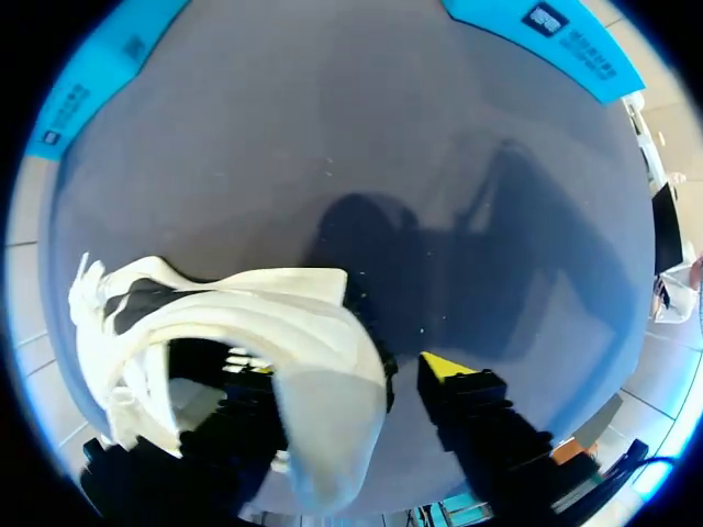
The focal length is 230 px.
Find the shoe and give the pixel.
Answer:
[253, 318]

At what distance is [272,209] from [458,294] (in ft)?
0.472

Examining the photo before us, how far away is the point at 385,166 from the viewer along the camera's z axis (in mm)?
144

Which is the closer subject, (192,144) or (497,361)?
(192,144)

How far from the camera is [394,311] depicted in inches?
6.19

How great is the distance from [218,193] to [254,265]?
0.061 metres

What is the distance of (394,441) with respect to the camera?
0.173 m

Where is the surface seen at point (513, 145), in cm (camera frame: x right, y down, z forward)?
(12.9, -11.0, 15.2)

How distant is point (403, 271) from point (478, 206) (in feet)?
0.250

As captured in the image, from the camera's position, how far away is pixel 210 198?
0.134 m

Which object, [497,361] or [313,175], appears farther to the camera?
[497,361]

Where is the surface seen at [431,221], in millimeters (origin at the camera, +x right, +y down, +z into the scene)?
(44, -34, 152)

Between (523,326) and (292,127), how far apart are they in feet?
0.819

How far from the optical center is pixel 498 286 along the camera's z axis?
164 mm

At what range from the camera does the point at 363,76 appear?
133 mm

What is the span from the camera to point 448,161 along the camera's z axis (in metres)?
0.148

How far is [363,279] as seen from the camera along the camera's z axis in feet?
0.500
